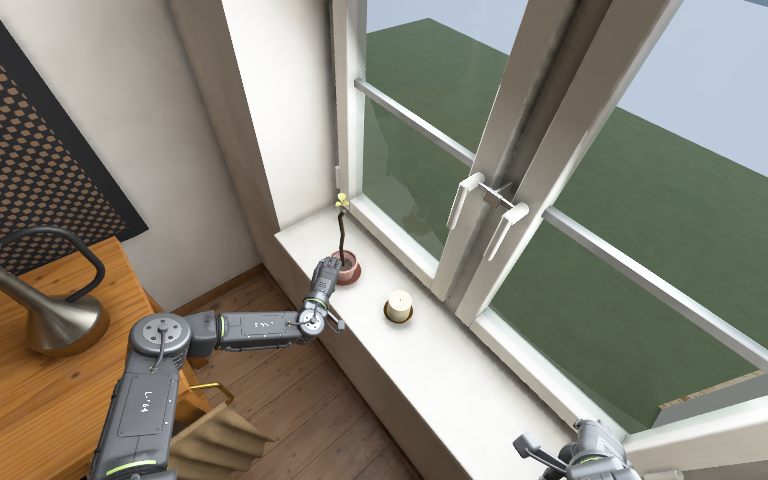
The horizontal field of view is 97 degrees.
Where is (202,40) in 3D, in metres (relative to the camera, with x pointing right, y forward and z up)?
(-0.468, 0.879, 0.515)

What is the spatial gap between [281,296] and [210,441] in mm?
971

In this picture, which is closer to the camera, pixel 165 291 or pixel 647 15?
pixel 647 15

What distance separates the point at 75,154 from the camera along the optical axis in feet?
3.330

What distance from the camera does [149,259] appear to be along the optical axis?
142.9cm

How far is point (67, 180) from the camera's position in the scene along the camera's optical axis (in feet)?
3.412

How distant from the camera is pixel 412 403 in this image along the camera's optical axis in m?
0.885

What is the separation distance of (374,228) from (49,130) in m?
0.949

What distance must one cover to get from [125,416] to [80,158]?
928 mm

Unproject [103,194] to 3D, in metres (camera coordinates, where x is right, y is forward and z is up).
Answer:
(-0.934, 1.134, 0.151)

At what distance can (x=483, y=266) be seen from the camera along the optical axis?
31.03 inches

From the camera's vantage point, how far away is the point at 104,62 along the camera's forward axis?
93.9 centimetres

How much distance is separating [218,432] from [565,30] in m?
1.194

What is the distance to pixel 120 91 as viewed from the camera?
1003 millimetres

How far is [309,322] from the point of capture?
2.518 feet

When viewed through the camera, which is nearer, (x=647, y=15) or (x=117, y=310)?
(x=647, y=15)

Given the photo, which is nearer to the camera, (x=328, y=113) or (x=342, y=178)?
(x=328, y=113)

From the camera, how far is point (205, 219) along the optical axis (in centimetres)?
148.7

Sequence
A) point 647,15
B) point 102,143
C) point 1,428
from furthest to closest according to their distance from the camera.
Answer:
point 102,143
point 1,428
point 647,15

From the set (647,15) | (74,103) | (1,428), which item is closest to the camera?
(647,15)

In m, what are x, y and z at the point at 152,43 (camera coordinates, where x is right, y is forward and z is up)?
(-0.667, 0.982, 0.566)

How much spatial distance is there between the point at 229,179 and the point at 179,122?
314mm

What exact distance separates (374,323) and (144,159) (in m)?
0.962
